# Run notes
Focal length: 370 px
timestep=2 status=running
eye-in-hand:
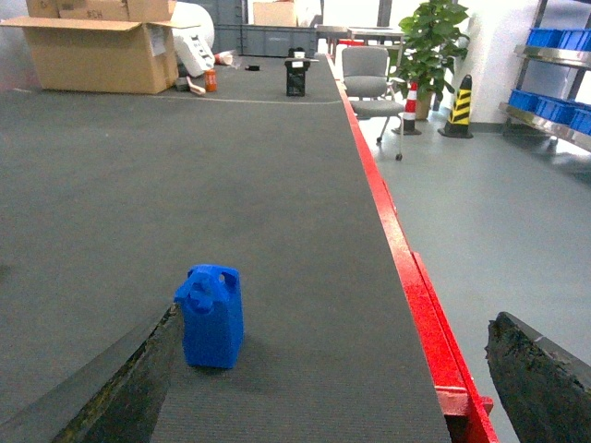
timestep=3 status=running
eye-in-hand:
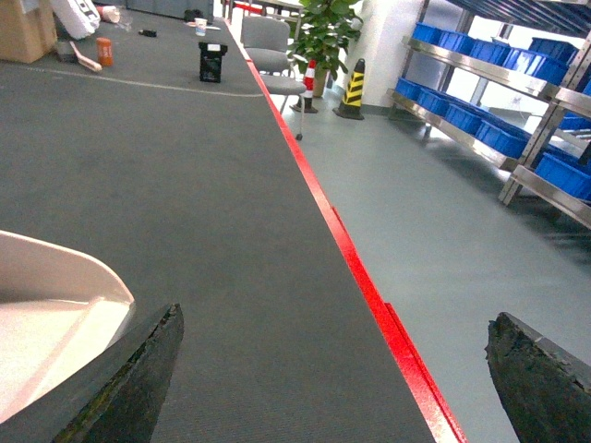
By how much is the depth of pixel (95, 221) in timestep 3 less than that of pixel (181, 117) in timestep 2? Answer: 0.564 metres
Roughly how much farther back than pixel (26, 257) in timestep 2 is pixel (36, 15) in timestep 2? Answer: 0.855 metres
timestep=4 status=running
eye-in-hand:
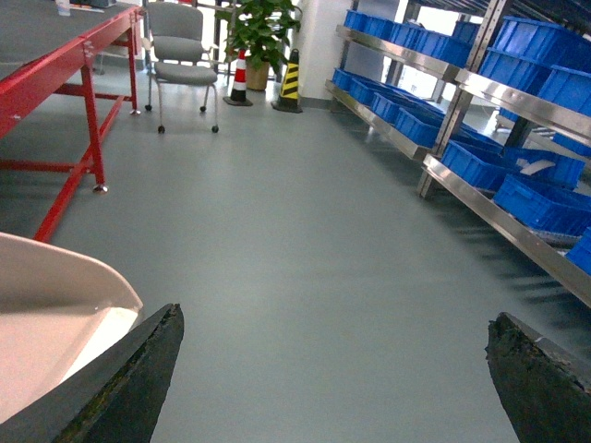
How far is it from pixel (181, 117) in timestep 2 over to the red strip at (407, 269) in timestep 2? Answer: 0.919 metres
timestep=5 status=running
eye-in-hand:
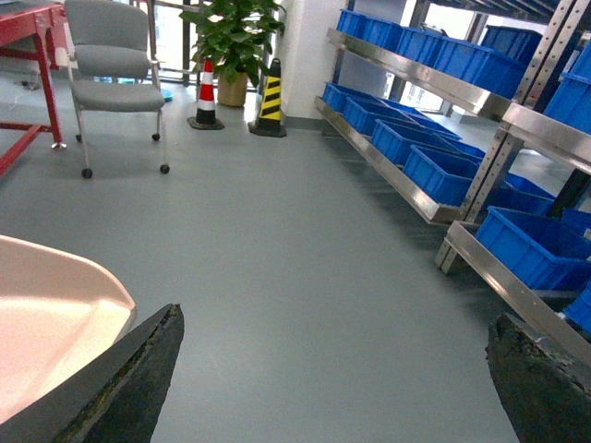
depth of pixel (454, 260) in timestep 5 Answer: 2.001 metres
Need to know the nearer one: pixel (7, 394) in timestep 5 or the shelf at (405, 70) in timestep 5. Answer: Pixel (7, 394) in timestep 5
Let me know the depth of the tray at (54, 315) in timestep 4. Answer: 0.233 metres
